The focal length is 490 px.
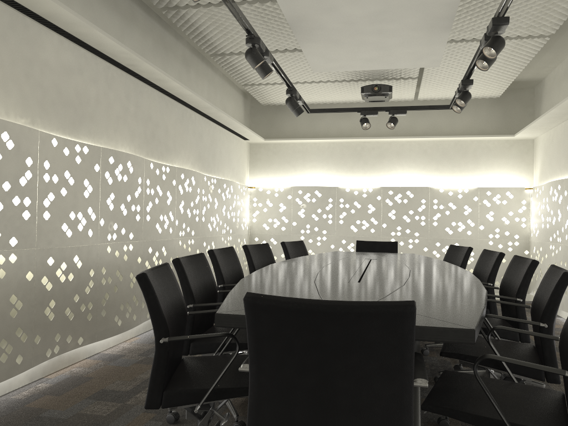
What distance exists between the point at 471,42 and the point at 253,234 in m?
3.69

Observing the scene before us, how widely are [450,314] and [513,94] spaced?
5.59 m

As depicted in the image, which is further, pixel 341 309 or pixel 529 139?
pixel 529 139

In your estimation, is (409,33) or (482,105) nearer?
(409,33)

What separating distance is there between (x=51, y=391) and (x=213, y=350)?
1.05m

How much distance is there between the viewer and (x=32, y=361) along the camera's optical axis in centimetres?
269

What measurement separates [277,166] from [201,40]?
109 inches

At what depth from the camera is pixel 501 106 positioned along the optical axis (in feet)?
20.5

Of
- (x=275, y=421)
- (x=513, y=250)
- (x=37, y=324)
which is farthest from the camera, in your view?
(x=513, y=250)

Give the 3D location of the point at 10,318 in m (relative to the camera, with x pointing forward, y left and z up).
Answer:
(2.53, 1.40, -0.54)

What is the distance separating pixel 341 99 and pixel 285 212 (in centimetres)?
165

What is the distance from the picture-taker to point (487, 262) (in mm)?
3527

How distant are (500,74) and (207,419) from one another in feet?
15.6

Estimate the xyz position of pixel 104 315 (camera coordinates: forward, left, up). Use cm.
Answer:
(346, 127, -72)

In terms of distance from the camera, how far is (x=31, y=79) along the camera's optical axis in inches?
108

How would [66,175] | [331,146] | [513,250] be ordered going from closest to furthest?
[66,175]
[513,250]
[331,146]

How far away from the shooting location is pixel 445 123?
252 inches

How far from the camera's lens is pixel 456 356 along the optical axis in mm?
2091

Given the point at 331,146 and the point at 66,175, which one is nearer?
the point at 66,175

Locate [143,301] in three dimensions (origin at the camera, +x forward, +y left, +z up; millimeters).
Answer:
(3905, 1112, -702)

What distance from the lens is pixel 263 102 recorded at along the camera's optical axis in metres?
6.49

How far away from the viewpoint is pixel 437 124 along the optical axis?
21.0 feet

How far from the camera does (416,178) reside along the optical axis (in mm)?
6454
